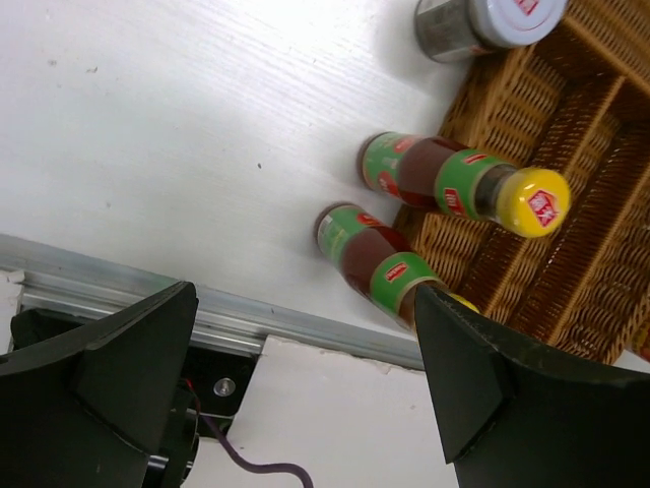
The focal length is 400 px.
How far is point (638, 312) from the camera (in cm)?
41.7
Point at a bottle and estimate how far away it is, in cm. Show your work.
Location: (434, 173)
Endpoints: (454, 214), (472, 149)
Span in the image = √((472 - 454)² + (214 - 149)²) = 67 px
Physical span ≈ 3.8 cm
Distance from the camera = focal length · physical span / span in the image = 400 · 3.8 / 67 = 22.7 cm
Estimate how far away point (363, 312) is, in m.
0.403
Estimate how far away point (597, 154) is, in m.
0.405
